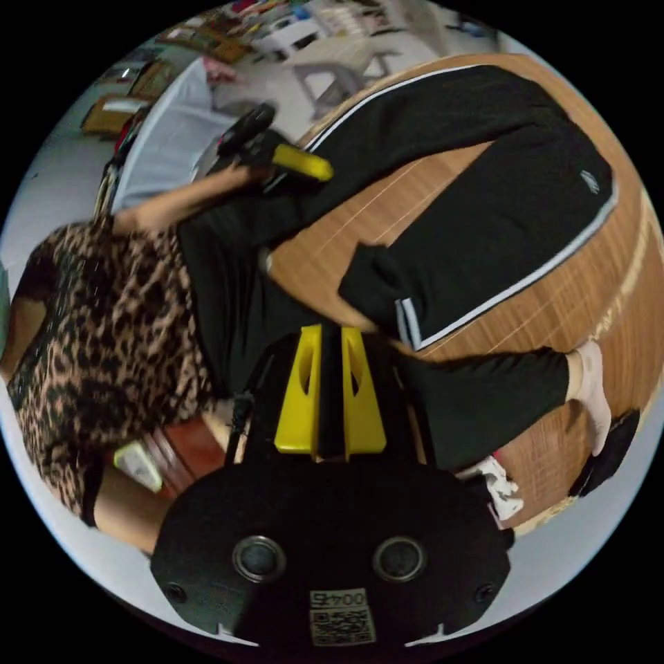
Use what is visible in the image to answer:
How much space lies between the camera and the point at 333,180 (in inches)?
12.85

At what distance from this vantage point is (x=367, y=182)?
0.308m

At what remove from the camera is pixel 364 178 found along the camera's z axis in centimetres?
30.6

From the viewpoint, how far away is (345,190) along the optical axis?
0.326m

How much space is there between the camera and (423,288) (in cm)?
28.8
